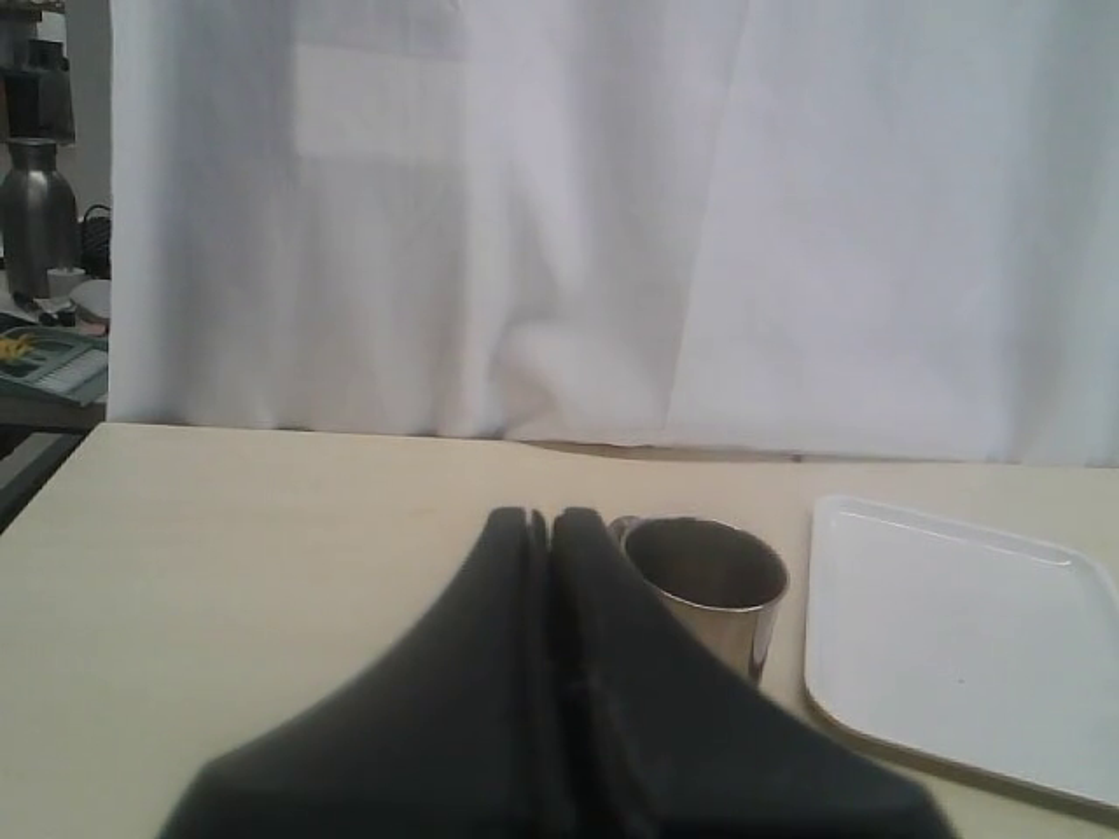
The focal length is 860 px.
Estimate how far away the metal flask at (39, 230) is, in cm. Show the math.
Physical size ≈ 18.4 cm
Endpoints: (39, 138), (39, 298)
Size in pixels = 298 - 138 = 160 px
Depth = focal length · physical size / size in pixels = 860 · 18.4 / 160 = 98.9 cm
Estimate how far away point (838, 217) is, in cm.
67.1
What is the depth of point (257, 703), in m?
0.41
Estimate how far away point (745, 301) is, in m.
0.68
